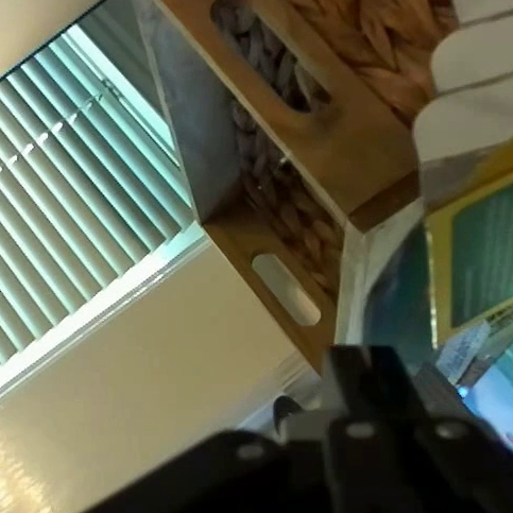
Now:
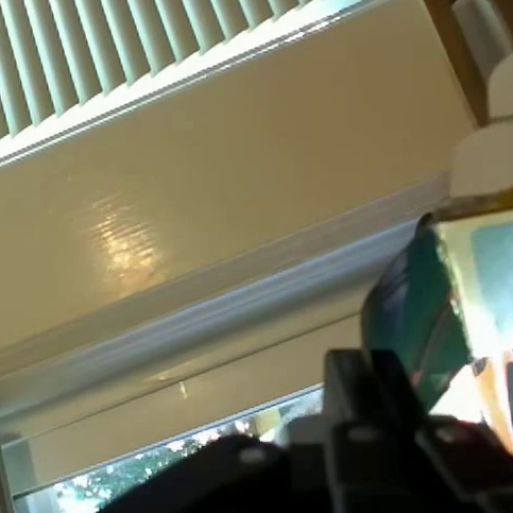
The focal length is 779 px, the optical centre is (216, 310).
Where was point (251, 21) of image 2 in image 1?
[101, 283]
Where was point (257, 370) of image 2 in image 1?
out of view
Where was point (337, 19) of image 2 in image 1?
[167, 273]
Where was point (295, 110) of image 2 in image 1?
[159, 347]
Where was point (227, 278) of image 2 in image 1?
hidden
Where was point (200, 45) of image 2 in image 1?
[67, 309]
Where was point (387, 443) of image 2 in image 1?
on the gripper
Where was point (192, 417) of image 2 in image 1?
out of view
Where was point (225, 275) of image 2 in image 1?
hidden
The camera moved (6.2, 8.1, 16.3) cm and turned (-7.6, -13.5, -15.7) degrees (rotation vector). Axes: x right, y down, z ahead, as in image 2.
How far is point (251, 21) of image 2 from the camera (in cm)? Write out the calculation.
Match in image 1: (101, 283)
Lens distortion: small
Corrected for the turn = (101, 283) rotated by (7.6, 13.5, 15.7) degrees = (309, 174)
Shift in y = 174 - 21 = 153 px
Pixels from centre = 174 - 310 = -136 px
Depth = (focal length * move down - pixels from centre * move ahead) / shift = (779 * 8.1 - (-136) * 16.3) / 153 = (6309.9 - (-2216.8)) / 153 = 8526.7 / 153 = 55.7 cm
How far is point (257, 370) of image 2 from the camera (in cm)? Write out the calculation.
Match in image 1: out of view, so can't triangulate
Depth ~ 52.4 cm
